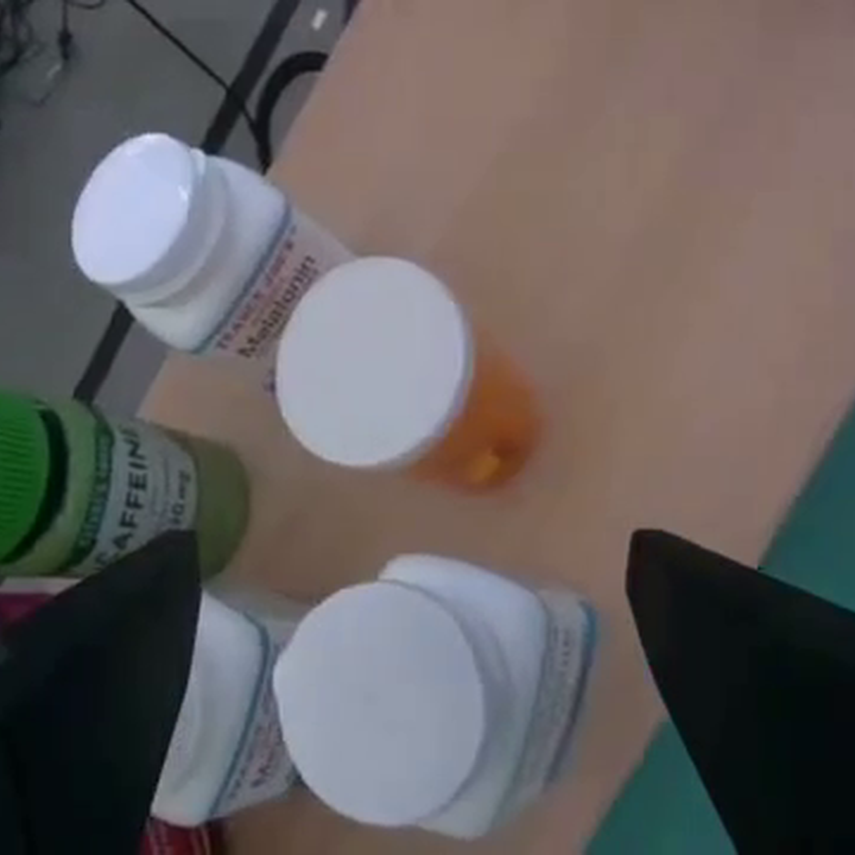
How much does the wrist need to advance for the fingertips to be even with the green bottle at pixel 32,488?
6.3cm
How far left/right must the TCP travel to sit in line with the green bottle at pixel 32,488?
8.2cm left
